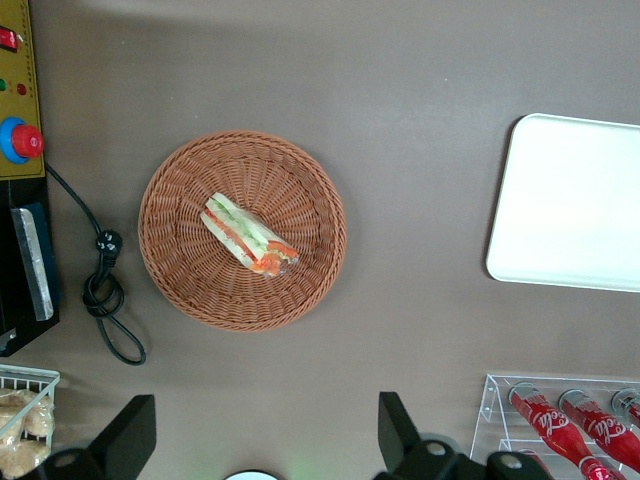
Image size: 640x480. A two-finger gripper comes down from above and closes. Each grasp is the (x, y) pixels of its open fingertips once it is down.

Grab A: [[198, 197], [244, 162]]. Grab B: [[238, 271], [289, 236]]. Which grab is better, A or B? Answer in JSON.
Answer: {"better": "B", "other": "misses"}

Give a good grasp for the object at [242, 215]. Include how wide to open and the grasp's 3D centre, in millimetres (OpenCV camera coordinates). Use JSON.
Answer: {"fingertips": [[245, 273], [279, 231]], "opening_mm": 75, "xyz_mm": [-83, 10, 531]}

